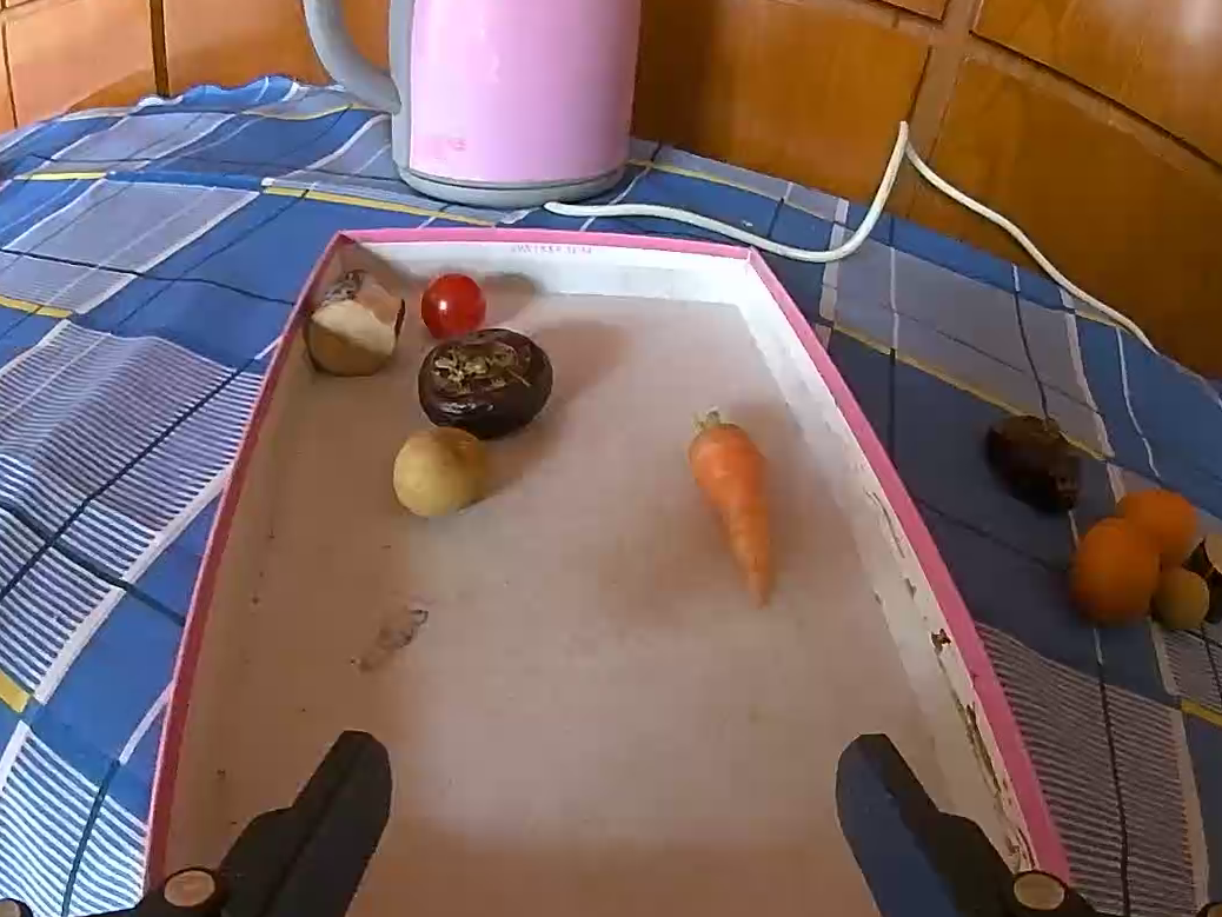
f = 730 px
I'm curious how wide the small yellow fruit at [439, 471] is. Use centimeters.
Something like 2.7 centimeters.
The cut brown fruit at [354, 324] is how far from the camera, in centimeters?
The depth is 22.9 centimeters.
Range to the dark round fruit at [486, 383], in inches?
8.6 inches or so.
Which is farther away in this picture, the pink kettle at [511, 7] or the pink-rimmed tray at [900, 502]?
The pink kettle sits farther back.
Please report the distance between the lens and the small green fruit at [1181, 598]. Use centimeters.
Its depth is about 22.4 centimeters.
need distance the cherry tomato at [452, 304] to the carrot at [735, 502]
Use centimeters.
About 13.3 centimeters, straight-line.
